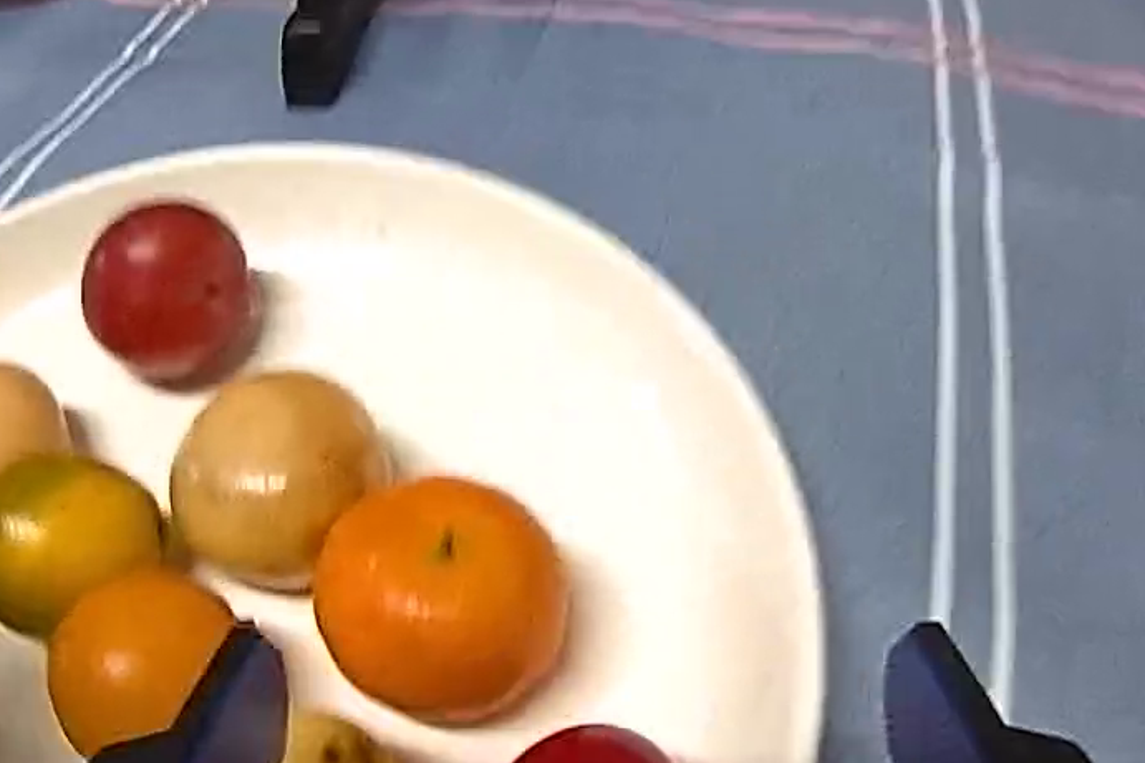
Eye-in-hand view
Vertical direction in the photo, the orange fruit @ (x=434, y=586) to the red fruit @ (x=168, y=287): up.
Since the red fruit @ (x=168, y=287) won't move, the orange fruit @ (x=434, y=586) must go to the left in the image to meet it.
